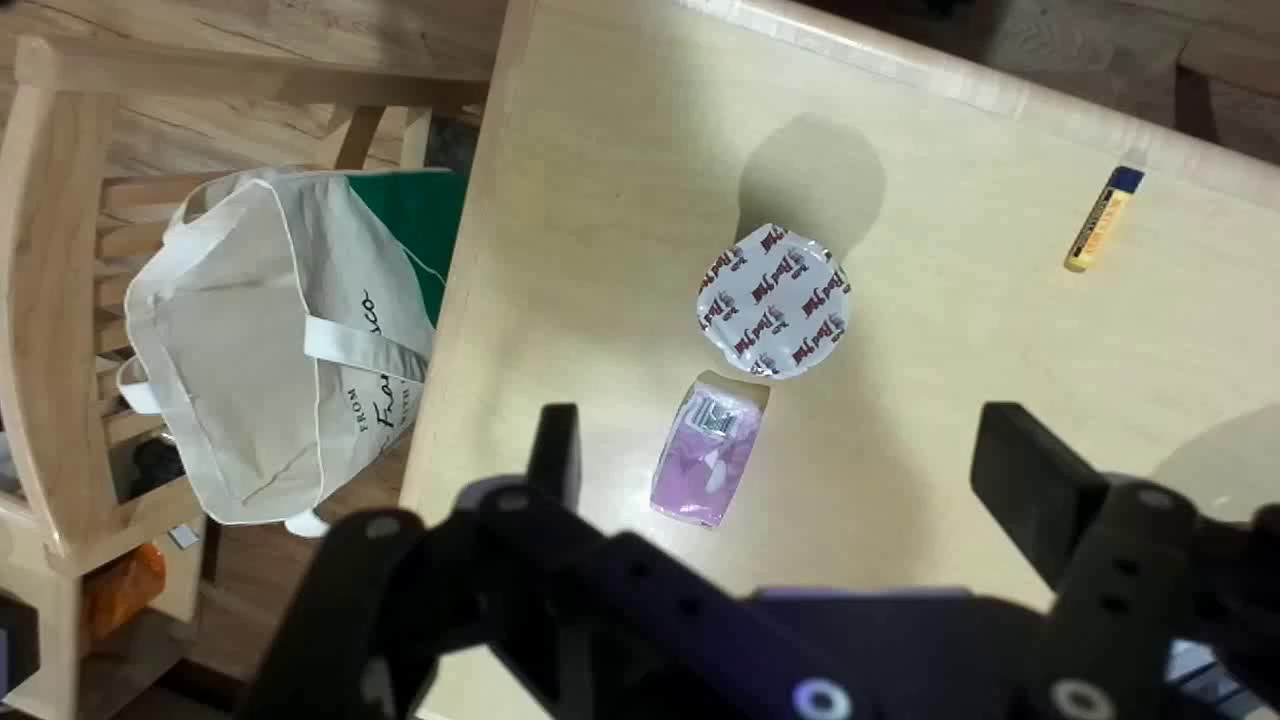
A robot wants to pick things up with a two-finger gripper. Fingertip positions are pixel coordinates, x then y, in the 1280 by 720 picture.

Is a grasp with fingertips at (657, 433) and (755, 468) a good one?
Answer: Yes

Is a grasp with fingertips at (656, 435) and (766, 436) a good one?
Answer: Yes

